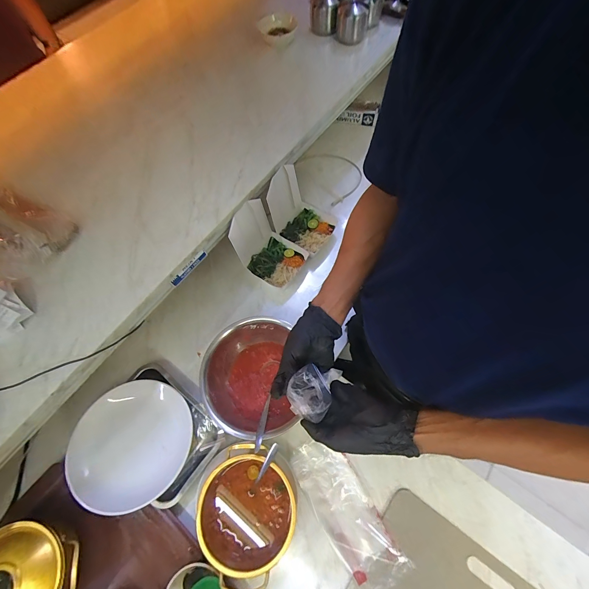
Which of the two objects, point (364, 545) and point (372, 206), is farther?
point (364, 545)

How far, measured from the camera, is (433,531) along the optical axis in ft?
1.76

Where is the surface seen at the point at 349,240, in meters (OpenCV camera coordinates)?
(0.085, -0.084, 0.444)

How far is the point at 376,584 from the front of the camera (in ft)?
1.64

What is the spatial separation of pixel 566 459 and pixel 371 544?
0.40 meters

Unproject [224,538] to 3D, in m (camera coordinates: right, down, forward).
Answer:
(-0.128, 0.446, 0.527)

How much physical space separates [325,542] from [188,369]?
1.446 feet

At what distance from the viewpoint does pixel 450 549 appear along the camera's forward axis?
52.8cm

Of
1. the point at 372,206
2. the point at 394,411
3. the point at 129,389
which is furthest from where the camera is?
the point at 129,389

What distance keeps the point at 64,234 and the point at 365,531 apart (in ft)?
2.68

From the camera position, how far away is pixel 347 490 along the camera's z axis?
1.859 ft

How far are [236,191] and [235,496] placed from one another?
0.61 m

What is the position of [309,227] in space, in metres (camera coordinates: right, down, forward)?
(0.040, -0.179, 0.774)

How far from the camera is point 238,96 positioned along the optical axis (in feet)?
3.49

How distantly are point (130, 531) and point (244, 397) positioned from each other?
325 mm

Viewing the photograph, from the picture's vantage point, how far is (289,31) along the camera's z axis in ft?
2.55

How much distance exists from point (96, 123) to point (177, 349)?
2.553ft

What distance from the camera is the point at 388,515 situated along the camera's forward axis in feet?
1.80

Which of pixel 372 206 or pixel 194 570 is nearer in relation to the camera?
pixel 372 206

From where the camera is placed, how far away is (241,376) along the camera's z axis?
0.69 m

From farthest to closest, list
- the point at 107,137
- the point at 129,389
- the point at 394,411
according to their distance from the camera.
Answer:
the point at 107,137 > the point at 129,389 > the point at 394,411

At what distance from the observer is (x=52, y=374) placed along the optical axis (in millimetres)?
483

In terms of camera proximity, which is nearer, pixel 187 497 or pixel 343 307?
pixel 343 307
